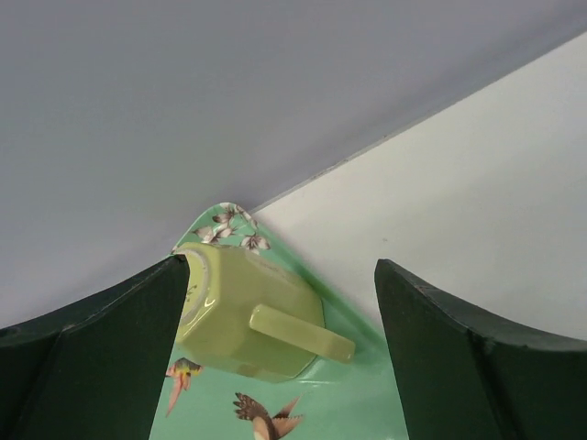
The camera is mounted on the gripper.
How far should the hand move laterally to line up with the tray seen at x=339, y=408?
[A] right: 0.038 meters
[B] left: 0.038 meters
[A] right: 0.038 meters
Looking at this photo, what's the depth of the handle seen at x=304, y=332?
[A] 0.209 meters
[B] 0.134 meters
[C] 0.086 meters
[A] 0.209 meters
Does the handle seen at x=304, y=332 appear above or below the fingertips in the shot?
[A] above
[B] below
[B] below
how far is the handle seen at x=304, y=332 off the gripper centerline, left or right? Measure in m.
Right: 0.012 meters.
